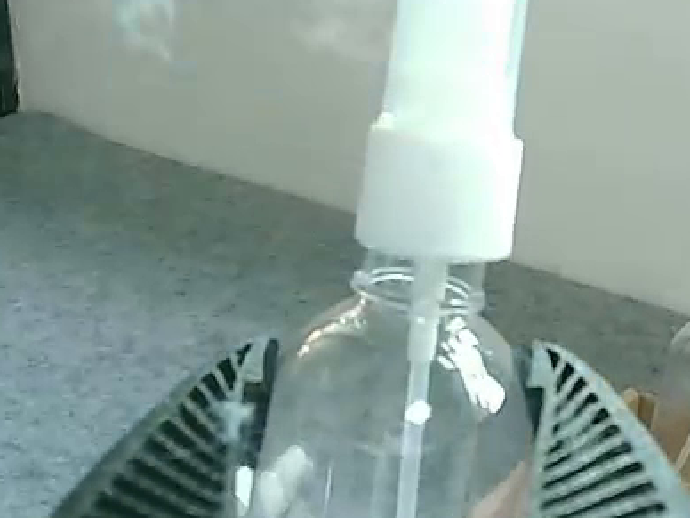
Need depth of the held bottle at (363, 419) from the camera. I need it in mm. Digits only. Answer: 108
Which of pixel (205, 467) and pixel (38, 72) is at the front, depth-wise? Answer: pixel (205, 467)
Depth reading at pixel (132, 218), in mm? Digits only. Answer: 559
